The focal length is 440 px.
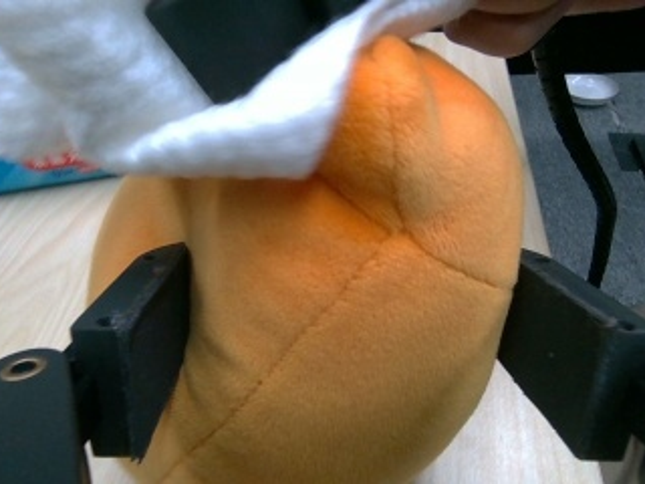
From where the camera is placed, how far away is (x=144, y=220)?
0.097 meters

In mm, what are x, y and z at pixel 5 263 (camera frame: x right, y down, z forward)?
(-167, 11, 220)

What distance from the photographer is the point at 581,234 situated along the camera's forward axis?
3.477ft

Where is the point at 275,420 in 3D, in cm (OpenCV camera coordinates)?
(-0.8, 3.0, 7.3)

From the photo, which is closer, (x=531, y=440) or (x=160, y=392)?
(x=160, y=392)

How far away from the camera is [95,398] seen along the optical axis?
63 mm

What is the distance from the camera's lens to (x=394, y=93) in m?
0.064

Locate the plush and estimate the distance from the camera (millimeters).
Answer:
(327, 323), 70 millimeters

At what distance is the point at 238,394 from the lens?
0.074 metres

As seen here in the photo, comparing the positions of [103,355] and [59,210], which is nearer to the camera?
[103,355]

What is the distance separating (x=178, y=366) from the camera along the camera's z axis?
0.082 m

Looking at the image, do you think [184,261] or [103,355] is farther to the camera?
[184,261]

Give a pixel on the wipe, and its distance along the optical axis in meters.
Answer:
(103, 111), 0.054 meters

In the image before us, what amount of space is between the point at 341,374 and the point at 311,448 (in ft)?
0.049

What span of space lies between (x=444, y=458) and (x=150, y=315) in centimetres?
12.3

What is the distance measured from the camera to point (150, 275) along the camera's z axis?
0.252 feet

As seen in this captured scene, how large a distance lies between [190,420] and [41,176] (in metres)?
0.229

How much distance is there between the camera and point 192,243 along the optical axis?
0.085 meters
